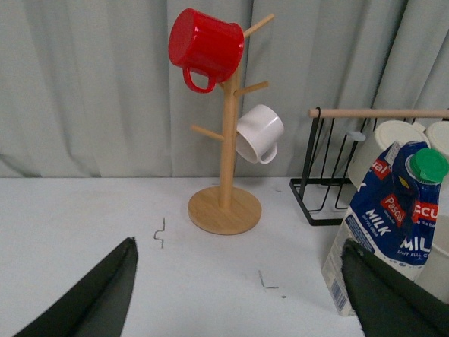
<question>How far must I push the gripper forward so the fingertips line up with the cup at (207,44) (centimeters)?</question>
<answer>28.8 centimeters</answer>
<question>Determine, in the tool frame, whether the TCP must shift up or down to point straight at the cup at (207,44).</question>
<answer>Up</answer>
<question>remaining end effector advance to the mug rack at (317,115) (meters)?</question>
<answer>0.369 meters</answer>
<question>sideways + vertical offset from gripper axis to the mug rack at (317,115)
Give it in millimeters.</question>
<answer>162 millimeters right and 80 millimeters down</answer>
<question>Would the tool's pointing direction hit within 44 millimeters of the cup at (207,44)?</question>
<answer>Yes</answer>
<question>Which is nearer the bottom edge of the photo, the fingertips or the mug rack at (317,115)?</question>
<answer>The fingertips</answer>
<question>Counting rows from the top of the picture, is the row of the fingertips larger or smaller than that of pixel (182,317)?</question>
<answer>Smaller</answer>
